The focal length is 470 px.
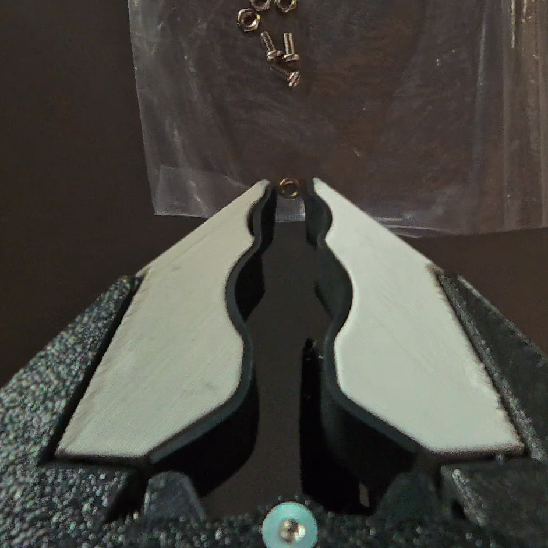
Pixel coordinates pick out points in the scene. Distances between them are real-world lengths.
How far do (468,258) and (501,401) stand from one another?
9.1 centimetres

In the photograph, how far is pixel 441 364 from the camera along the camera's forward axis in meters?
0.076

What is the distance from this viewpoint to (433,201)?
15.0cm

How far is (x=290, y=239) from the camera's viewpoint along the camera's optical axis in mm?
157

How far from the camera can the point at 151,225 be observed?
0.160 meters

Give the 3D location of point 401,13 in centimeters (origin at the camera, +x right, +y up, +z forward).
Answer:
(4.2, 8.5, 14.3)

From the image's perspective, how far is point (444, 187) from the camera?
149mm

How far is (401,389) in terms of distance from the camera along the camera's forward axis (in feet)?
0.239

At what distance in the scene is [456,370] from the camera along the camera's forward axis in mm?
75

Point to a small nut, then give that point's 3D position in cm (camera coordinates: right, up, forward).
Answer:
[289, 186], at (0.6, 3.0, 15.4)

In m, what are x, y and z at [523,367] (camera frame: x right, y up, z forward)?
(0.040, -0.014, 0.075)

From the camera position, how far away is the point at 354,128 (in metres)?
0.149
